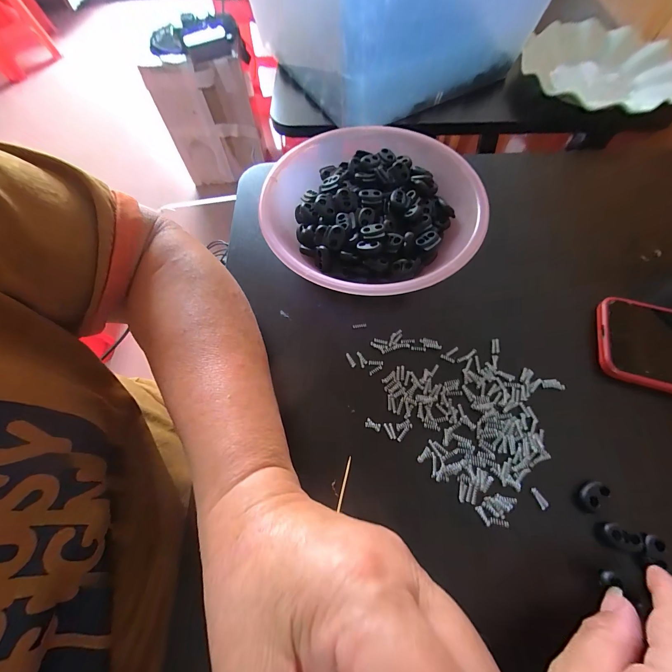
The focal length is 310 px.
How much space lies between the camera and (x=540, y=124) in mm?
367

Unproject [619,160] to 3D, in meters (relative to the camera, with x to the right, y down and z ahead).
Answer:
(0.309, -0.191, 0.336)

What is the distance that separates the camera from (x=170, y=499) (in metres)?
0.223

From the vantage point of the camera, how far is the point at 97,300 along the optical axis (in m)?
0.205

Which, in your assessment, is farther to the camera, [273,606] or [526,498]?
[526,498]

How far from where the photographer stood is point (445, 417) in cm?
22.1

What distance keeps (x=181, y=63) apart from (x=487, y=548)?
1.558m

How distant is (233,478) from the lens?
0.138 metres

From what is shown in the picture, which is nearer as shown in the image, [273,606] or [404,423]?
[273,606]

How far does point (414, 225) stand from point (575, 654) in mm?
274

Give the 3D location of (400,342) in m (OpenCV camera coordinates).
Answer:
(0.052, 0.005, 0.247)

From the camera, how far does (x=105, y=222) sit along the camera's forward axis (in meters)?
0.188

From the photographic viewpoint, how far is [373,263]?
9.93 inches

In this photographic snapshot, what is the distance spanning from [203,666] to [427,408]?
9.71 inches

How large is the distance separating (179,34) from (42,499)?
61.88 inches

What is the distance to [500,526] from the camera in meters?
0.193

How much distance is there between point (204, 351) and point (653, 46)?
646mm

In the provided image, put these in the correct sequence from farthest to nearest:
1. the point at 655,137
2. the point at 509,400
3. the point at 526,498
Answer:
the point at 655,137
the point at 509,400
the point at 526,498

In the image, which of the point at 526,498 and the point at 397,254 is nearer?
the point at 526,498

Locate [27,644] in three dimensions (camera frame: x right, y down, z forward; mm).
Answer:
(-132, 132, 132)

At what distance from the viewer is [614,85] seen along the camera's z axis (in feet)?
1.315

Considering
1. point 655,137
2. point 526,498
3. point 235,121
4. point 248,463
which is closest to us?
point 248,463

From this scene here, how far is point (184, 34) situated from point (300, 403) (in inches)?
61.90
